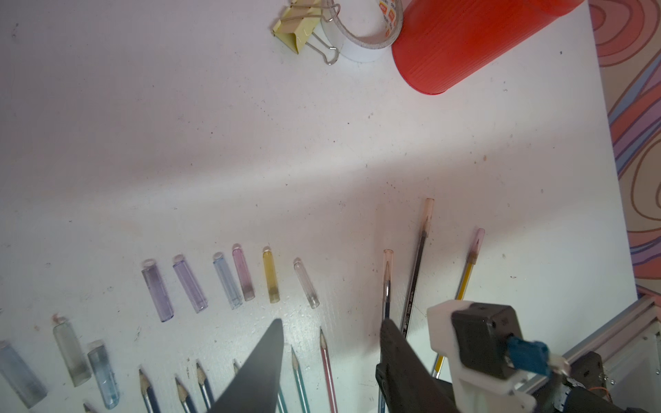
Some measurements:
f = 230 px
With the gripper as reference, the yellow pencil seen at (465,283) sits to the right.
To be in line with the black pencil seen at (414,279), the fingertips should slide 10cm to the right.
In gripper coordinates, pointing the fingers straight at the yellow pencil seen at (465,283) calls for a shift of 18cm to the right and 14cm down.
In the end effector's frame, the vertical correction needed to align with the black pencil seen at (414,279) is 12cm down.
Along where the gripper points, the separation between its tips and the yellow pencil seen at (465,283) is 17cm.
